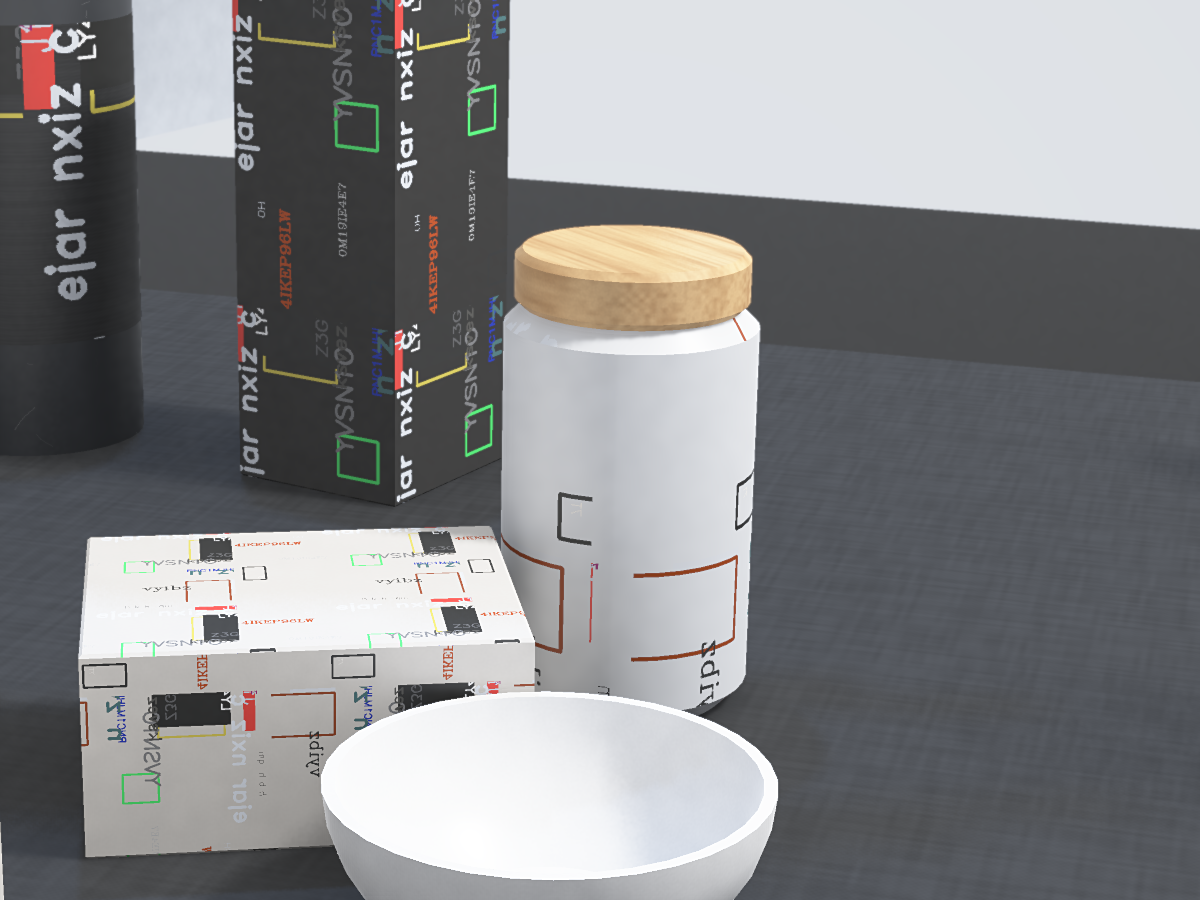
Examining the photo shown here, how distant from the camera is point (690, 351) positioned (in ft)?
2.162

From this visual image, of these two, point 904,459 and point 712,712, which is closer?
point 712,712

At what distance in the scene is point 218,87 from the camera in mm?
5902

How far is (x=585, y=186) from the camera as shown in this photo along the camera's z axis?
527.6cm

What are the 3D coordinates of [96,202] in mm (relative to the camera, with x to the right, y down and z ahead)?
(-174, -85, 898)

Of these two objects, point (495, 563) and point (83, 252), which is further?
point (83, 252)

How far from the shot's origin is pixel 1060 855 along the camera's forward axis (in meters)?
0.622

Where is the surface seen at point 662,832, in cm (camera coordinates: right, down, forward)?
(1.4, 8.8, 59.8)

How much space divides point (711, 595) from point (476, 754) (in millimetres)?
101

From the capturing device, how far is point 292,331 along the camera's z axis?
34.20 inches

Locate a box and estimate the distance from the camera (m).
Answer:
(271, 671), 0.601 m

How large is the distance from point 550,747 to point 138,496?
0.987ft

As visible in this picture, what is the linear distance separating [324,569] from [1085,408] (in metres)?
0.435

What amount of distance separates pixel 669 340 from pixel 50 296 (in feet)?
1.037

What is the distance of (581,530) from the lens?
671 mm

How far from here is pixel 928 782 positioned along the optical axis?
2.169 feet

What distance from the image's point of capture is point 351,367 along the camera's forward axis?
86.0 centimetres

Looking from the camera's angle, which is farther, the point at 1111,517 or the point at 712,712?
the point at 1111,517
